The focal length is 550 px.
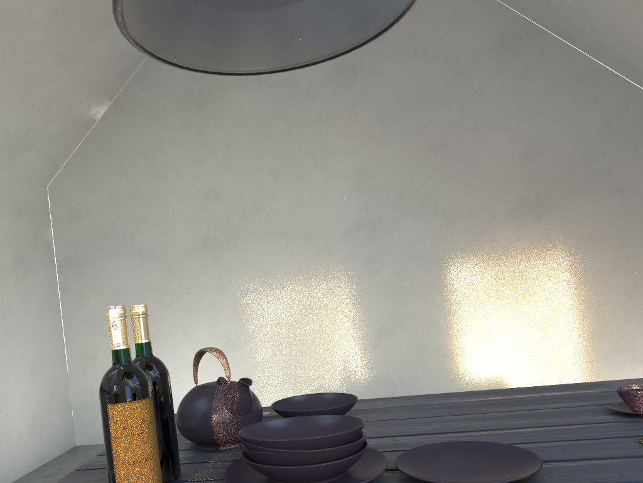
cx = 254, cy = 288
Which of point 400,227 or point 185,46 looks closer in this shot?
point 185,46

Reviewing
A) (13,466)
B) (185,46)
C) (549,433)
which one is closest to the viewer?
(185,46)

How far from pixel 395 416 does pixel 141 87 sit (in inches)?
168

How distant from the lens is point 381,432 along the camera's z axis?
1.26 metres

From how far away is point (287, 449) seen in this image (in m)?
0.89

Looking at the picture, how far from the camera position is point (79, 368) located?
4951 millimetres

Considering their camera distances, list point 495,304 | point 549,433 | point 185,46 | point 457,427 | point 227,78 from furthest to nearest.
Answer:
1. point 227,78
2. point 495,304
3. point 457,427
4. point 549,433
5. point 185,46

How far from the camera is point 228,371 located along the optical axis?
1.28 m

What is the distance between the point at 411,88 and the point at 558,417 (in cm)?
381

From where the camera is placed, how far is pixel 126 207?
488 centimetres

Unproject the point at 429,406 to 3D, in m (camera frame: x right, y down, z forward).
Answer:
(0.46, 0.31, 1.46)

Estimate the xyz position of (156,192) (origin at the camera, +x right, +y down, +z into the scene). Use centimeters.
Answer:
(-85, -85, 483)

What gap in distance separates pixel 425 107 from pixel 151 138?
2337 millimetres

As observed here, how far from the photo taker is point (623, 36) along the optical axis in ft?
12.6

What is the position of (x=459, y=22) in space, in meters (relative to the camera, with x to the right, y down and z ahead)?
(1.68, -2.13, 4.41)

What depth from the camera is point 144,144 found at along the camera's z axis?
4.85m

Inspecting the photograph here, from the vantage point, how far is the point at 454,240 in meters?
4.41

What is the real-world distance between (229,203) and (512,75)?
8.15 ft

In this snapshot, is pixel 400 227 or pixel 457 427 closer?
pixel 457 427

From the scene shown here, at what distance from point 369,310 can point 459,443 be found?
139 inches

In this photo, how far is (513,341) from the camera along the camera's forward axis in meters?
4.33

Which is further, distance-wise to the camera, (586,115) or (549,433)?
(586,115)

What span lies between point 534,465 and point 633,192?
425cm
